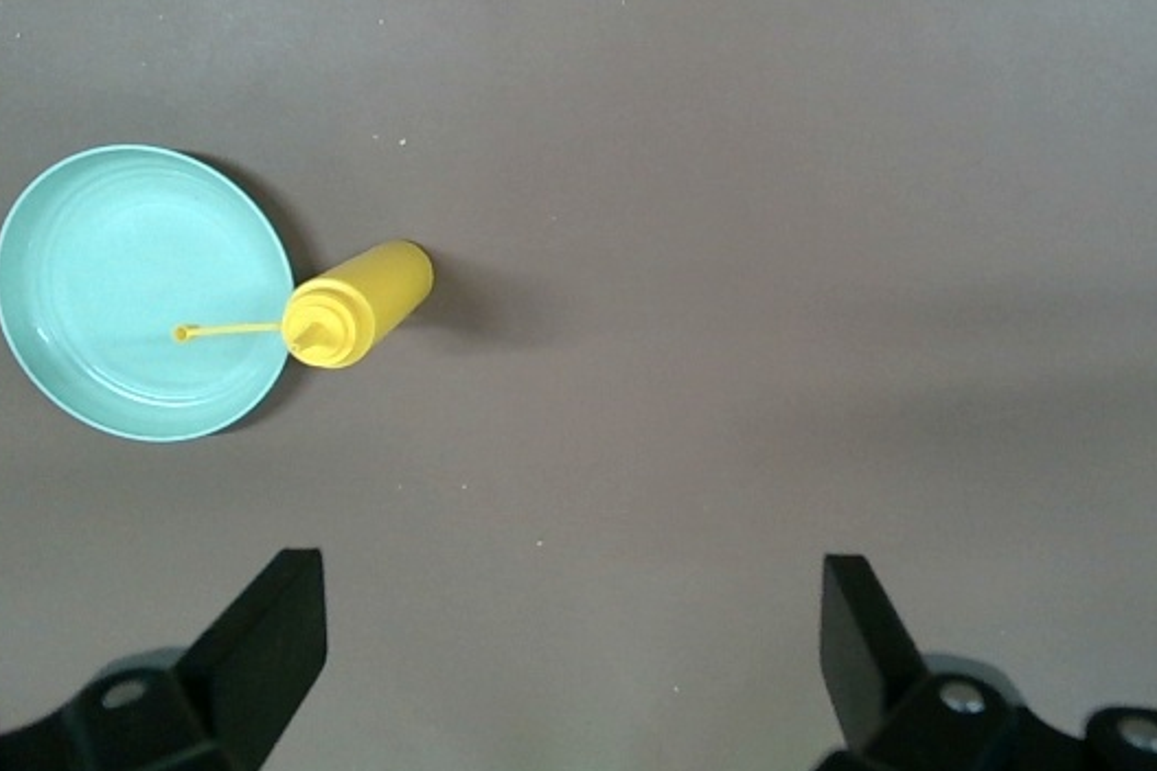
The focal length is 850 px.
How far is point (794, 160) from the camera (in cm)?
55.3
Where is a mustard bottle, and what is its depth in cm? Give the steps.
Position in the image: (360, 303)
Edge pixels: (338, 265), (378, 340)
Size in pixels = sqrt((378 - 338)**2 + (340 - 265)**2) = 85 px
Real size ~ 4.7 cm
Distance = focal length * real size / size in pixels = 850 * 4.7 / 85 = 47.0 cm
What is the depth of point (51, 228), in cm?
55.7
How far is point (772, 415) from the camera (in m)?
0.583
